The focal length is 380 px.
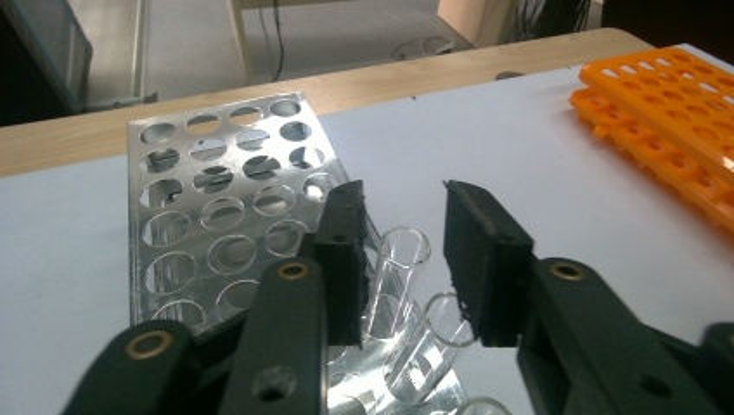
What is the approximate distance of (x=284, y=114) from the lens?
0.225m

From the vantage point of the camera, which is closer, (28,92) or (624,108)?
(624,108)

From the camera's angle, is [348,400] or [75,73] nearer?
[348,400]

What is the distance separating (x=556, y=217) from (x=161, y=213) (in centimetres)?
25.5

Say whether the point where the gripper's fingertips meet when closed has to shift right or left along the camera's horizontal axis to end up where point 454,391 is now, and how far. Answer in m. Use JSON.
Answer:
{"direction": "right", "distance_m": 0.019}

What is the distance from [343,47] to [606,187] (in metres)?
1.763

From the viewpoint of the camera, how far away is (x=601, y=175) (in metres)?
0.307

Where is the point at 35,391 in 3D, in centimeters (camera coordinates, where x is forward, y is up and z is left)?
(18.4, -9.1, 16.3)

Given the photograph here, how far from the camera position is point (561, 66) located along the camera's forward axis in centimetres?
46.5

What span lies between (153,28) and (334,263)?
2.355 metres

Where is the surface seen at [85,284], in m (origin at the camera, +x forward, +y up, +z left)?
(0.223, -0.046, 0.168)

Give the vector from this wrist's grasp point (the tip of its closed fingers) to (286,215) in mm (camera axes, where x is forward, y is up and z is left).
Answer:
(58, -1, 46)

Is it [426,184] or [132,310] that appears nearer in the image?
[132,310]

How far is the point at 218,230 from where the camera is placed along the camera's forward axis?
0.533 feet

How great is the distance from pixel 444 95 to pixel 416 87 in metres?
0.057

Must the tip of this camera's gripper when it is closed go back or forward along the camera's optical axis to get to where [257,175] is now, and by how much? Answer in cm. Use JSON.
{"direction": "forward", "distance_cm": 7.4}

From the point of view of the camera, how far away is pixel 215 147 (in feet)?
0.649

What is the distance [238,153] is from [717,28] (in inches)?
51.28

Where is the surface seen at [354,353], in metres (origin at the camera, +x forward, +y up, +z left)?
(0.123, -0.048, 0.004)

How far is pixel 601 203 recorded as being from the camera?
286 millimetres

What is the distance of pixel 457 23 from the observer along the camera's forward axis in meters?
1.978

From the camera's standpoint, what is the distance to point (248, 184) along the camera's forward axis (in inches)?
7.14

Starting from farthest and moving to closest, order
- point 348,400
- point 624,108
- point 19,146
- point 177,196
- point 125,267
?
1. point 19,146
2. point 624,108
3. point 125,267
4. point 177,196
5. point 348,400

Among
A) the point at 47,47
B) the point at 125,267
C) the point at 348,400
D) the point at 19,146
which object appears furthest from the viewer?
the point at 47,47

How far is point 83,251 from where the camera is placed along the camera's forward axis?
238mm

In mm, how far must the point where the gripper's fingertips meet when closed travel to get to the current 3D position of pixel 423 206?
166

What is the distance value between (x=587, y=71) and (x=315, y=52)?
1662mm
